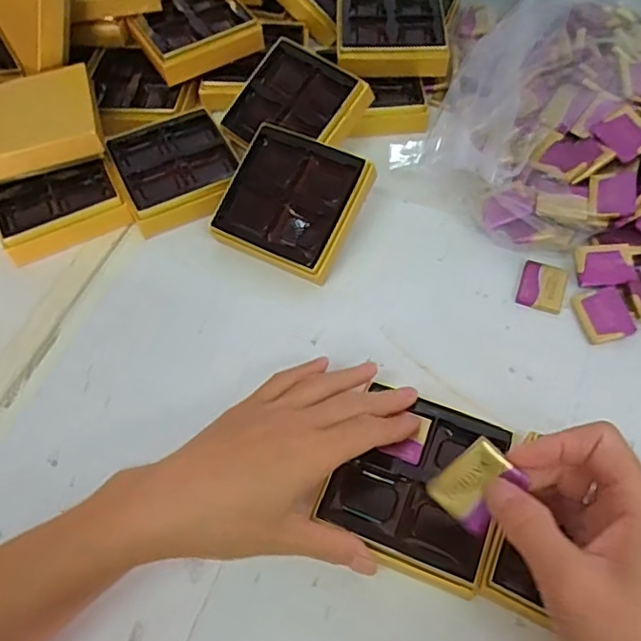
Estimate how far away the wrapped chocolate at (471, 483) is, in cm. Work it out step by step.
Opposite edges: (506, 457), (448, 514)
Real span ≈ 3.9 cm
Span in pixels = √((506 − 448)² + (514 − 457)²) = 81 px
Focal length ≈ 590 px
Depth = focal length × real span / span in pixels = 590 × 3.9 / 81 = 28.4 cm
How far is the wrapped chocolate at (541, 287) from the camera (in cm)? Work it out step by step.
Opposite edges: (519, 280), (565, 292)
Real span ≈ 3.5 cm
Span in pixels = √((565 − 519)² + (292 − 280)²) = 48 px
Depth = focal length × real span / span in pixels = 590 × 3.5 / 48 = 43.0 cm
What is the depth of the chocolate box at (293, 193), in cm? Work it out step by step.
Opposite edges: (321, 143), (265, 260)
Real span ≈ 9.9 cm
Span in pixels = √((321 − 265)² + (260 − 143)²) = 130 px
Depth = focal length × real span / span in pixels = 590 × 9.9 / 130 = 44.9 cm
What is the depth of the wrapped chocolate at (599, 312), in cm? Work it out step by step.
Opposite edges: (589, 290), (614, 340)
Real span ≈ 4.0 cm
Span in pixels = √((614 − 589)² + (340 − 290)²) = 56 px
Depth = focal length × real span / span in pixels = 590 × 4.0 / 56 = 42.1 cm
